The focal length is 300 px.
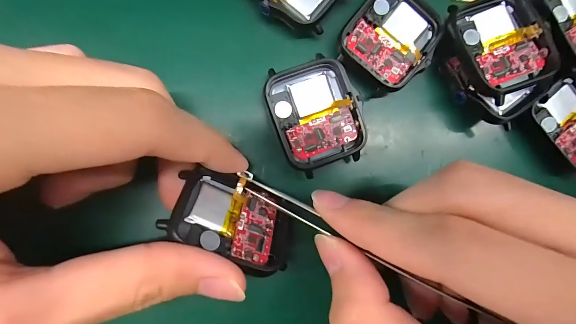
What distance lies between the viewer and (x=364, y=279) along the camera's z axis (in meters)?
0.10

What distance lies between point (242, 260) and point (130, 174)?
57 mm

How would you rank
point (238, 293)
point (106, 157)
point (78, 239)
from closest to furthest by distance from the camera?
point (106, 157) → point (238, 293) → point (78, 239)

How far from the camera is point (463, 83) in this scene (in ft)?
0.43

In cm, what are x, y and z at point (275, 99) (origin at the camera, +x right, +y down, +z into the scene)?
(-0.5, -2.7, 12.6)

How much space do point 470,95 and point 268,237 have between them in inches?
4.22

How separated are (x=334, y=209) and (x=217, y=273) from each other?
46 mm

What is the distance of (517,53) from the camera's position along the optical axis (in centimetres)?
13.1

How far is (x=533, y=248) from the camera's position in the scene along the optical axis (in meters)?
0.08

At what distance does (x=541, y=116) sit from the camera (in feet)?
0.46

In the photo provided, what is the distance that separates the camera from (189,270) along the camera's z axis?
0.297ft

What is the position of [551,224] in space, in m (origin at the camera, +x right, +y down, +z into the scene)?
(0.073, 0.017, 0.082)

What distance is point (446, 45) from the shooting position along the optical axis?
0.14 metres

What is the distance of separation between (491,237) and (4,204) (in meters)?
0.15

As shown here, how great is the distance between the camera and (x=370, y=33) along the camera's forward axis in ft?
0.44

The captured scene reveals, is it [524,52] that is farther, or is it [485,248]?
[524,52]

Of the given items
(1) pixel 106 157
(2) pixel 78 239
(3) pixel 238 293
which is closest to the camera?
(1) pixel 106 157

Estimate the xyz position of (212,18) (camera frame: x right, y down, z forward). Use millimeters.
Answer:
(-36, -68, 141)

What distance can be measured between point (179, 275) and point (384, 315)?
0.07m

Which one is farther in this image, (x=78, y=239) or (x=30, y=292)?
(x=78, y=239)

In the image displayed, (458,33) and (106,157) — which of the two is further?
(458,33)

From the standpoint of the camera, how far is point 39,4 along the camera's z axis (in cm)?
12.9

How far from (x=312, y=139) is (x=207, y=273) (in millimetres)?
68
